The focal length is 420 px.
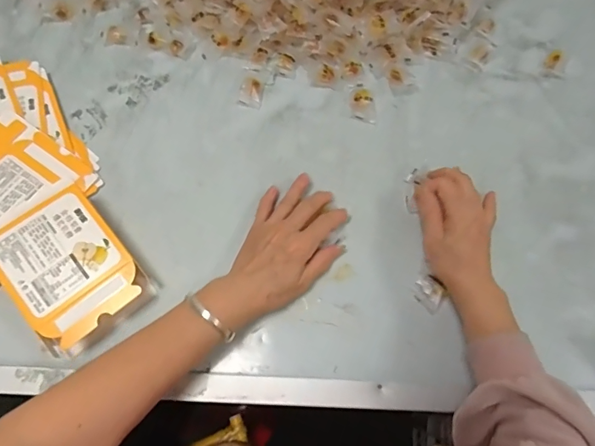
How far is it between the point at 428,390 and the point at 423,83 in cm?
36.1

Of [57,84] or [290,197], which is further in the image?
[57,84]

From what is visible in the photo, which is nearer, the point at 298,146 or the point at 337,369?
the point at 337,369

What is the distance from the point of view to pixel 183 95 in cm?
51.9

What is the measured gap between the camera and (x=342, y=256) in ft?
1.46

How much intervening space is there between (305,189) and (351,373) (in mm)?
196

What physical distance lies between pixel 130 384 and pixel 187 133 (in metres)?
0.29

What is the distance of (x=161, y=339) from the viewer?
1.128ft

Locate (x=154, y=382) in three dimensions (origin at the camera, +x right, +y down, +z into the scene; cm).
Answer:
(-11.3, 12.6, 32.9)

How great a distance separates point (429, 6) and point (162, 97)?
34.4 centimetres

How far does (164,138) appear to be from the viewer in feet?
1.64

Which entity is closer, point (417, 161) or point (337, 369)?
point (337, 369)

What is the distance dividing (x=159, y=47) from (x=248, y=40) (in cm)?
11.7

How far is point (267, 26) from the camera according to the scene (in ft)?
1.70

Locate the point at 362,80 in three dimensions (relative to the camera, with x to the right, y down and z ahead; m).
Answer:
(0.082, -0.179, 0.522)

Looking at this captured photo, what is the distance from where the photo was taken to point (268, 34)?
520 mm

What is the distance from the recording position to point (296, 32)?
1.675 ft

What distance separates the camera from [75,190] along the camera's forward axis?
0.42m

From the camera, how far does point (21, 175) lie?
1.505 ft

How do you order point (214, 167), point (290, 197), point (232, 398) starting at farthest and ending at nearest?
point (214, 167), point (290, 197), point (232, 398)

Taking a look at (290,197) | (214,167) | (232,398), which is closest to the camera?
(232,398)

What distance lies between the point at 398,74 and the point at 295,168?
6.95 inches

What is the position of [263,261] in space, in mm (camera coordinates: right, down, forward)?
(-33, 37, 398)
